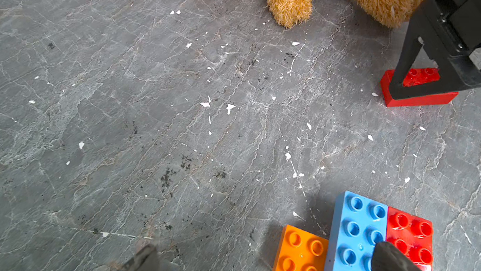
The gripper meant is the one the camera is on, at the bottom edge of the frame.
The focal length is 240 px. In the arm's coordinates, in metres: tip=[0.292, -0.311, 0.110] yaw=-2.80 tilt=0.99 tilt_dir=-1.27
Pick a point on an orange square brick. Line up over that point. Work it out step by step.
Orange square brick: pixel (300, 258)
Where the gripper would land: (260, 265)
Offset right in the picture ~ 0.028 m
Offset up in the picture ~ 0.004 m
Picture right, in the arm's axes = (cos(yaw), sin(yaw)) = (cos(-2.80), sin(-2.80)) = (-0.942, -0.335)
Picture up, in the arm's axes = (-sin(yaw), cos(yaw)) = (0.335, -0.942)
Move = offset right * picture right + offset up * picture up = 0.028 * (-0.942, -0.335) + 0.004 * (0.335, -0.942) = (-0.025, -0.013) m
Target = tip + move = (0.292, -0.311) + (-0.025, -0.013) = (0.267, -0.324) m
Length of the move = sqrt((-0.025)**2 + (-0.013)**2) = 0.028 m
Already lined up (within 0.02 m)? 0.028 >= 0.02, so no
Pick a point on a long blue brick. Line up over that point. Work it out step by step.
Long blue brick: pixel (351, 248)
Where the gripper would land: (260, 265)
Offset right in the picture ~ 0.058 m
Offset up in the picture ~ 0.009 m
Picture right, in the arm's axes = (cos(yaw), sin(yaw)) = (cos(-2.80), sin(-2.80)) = (-0.942, -0.335)
Picture up, in the arm's axes = (-sin(yaw), cos(yaw)) = (0.335, -0.942)
Move = offset right * picture right + offset up * picture up = 0.058 * (-0.942, -0.335) + 0.009 * (0.335, -0.942) = (-0.052, -0.028) m
Target = tip + move = (0.292, -0.311) + (-0.052, -0.028) = (0.240, -0.339) m
Length of the move = sqrt((-0.052)**2 + (-0.028)**2) = 0.059 m
Already lined up (within 0.02 m)? 0.059 >= 0.02, so no
